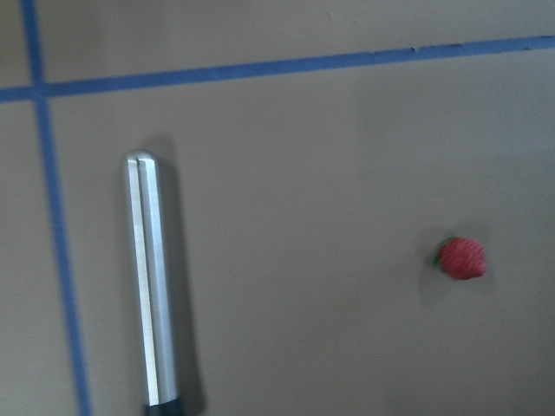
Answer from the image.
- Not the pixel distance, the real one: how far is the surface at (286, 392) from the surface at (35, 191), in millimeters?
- 233 millimetres
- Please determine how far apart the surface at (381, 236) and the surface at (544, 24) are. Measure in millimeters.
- 201 millimetres
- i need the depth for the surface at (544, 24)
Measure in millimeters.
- 300 millimetres
